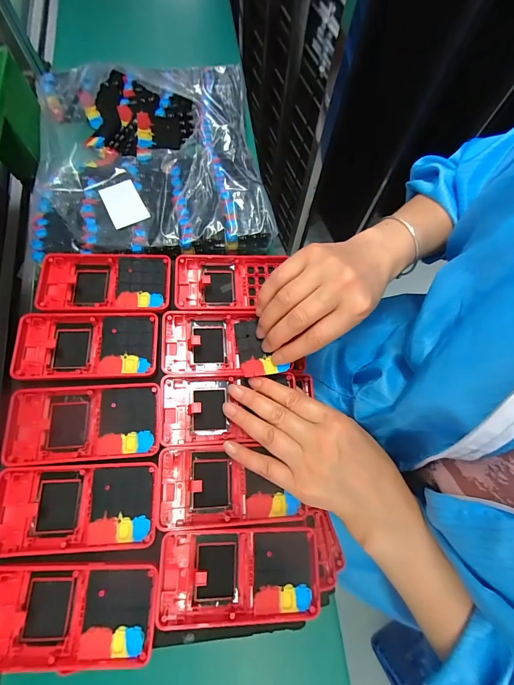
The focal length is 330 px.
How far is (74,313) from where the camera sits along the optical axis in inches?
12.05

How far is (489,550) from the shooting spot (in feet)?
0.638

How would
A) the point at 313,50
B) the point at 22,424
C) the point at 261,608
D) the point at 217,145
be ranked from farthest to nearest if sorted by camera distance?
the point at 313,50 → the point at 217,145 → the point at 22,424 → the point at 261,608

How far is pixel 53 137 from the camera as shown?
1.477 ft

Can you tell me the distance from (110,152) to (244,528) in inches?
19.63

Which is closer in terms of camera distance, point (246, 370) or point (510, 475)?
point (510, 475)

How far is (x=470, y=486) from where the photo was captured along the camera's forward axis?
0.717 ft

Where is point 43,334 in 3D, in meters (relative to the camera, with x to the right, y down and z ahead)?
(-0.202, -0.008, 0.307)

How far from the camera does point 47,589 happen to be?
0.248 m

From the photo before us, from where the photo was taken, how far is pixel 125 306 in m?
0.311

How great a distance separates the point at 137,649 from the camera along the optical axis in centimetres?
23.5

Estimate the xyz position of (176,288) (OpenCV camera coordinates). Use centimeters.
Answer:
(-8.2, -5.5, 33.2)

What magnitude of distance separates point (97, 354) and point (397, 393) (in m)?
0.299

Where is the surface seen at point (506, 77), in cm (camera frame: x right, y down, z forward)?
(52.1, -55.3, 67.9)

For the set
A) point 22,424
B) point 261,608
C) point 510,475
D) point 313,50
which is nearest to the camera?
point 510,475

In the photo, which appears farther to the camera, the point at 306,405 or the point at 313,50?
the point at 313,50

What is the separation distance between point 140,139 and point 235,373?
38.5 cm

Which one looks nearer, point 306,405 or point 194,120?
point 306,405

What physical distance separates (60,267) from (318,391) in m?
0.318

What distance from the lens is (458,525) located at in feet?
0.697

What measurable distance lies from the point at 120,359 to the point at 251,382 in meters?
0.122

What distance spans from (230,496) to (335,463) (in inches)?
3.73

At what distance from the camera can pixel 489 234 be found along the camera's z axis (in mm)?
275
